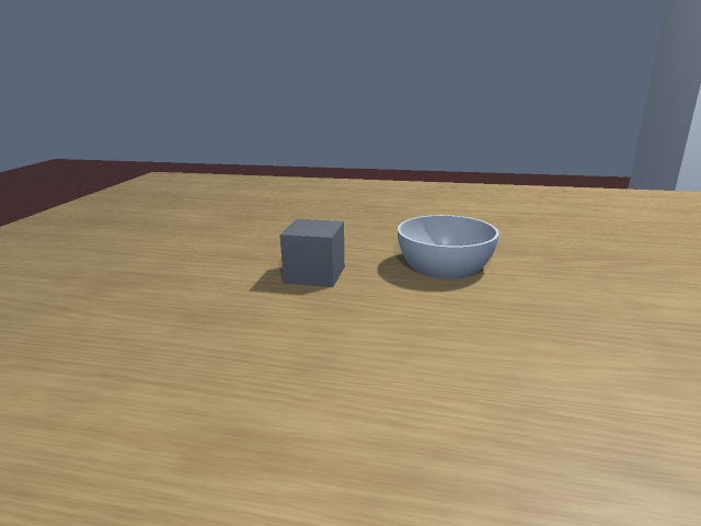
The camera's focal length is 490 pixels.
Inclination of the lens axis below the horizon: 22°
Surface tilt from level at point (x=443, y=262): 72°
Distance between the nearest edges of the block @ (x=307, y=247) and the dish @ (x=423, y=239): 0.05 m
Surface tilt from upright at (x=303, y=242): 0°
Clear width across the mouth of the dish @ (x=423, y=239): 0.08 m
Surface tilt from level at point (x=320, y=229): 0°
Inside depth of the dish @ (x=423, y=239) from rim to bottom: 0.03 m
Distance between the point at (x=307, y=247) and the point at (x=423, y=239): 0.13 m
